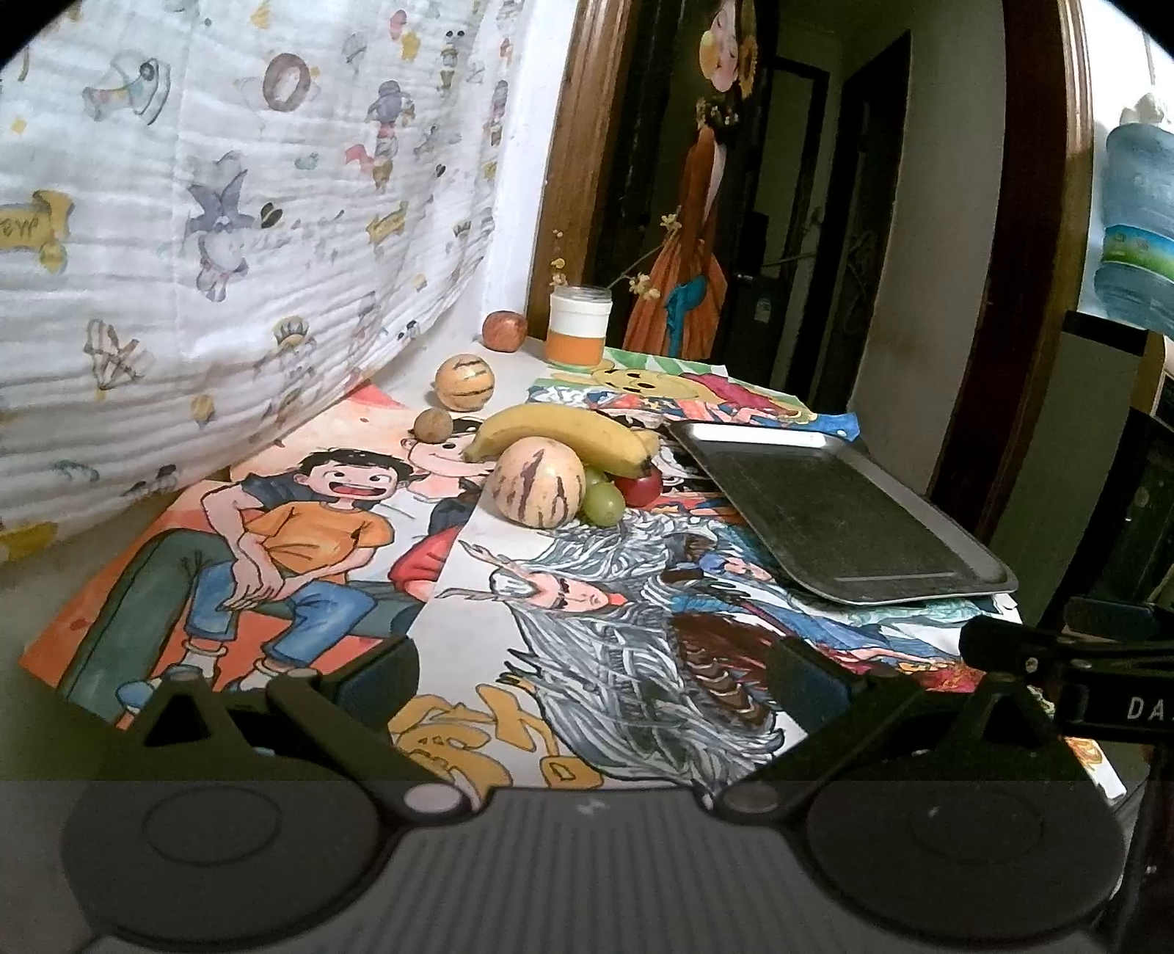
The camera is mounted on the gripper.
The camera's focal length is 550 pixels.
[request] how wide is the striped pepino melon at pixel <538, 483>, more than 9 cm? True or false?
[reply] false
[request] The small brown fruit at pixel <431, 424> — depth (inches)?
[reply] roughly 15.6 in
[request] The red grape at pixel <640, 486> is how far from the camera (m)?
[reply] roughly 0.350 m
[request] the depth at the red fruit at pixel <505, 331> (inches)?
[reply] roughly 29.0 in
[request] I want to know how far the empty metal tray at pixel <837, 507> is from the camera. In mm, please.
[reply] roughly 420 mm
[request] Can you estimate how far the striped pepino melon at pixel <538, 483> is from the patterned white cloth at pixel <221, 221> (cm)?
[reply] roughly 22.2 cm
